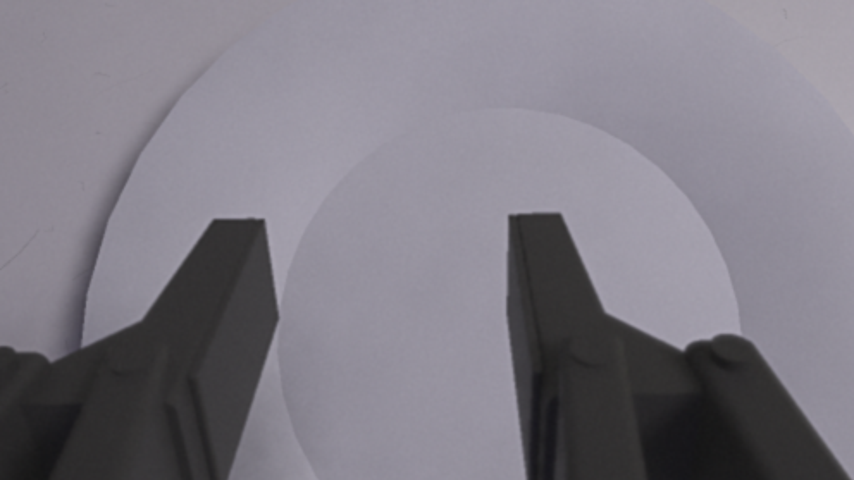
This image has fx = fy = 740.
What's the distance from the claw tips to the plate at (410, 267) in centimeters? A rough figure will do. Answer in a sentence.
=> The gap is 9 cm.
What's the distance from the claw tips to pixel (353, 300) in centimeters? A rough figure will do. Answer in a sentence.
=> The gap is 9 cm.
